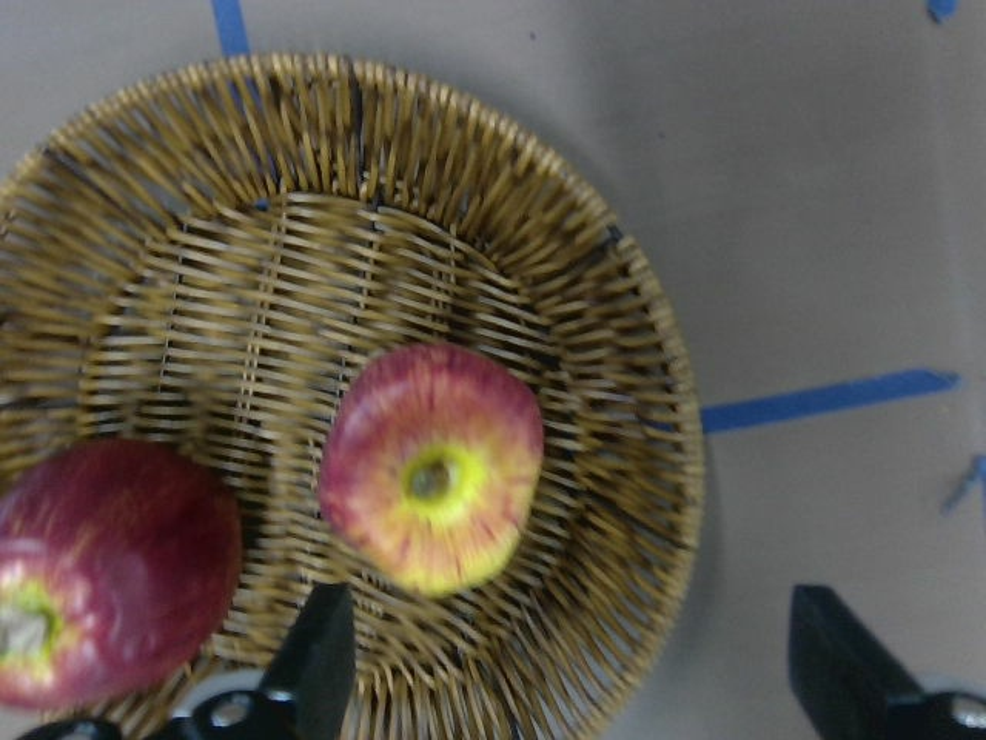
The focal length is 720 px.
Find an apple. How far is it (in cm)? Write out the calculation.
Pixel: (433, 454)
Edges: (388, 575), (477, 353)
Size in pixels = √((477 − 388)² + (575 − 353)²) = 239 px
Actual size ≈ 6.6 cm
Distance = focal length × actual size / size in pixels = 720 × 6.6 / 239 = 19.9 cm
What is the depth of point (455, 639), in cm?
26.4
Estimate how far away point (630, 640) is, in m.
0.233
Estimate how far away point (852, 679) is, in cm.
11.0
